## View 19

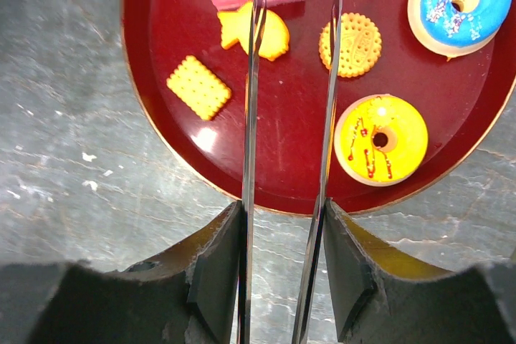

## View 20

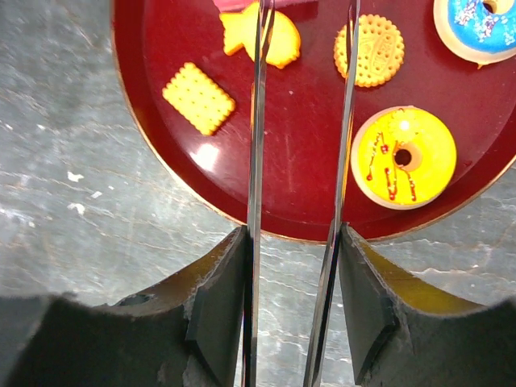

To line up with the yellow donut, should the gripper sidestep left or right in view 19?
right
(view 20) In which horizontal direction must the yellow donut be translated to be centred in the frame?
left
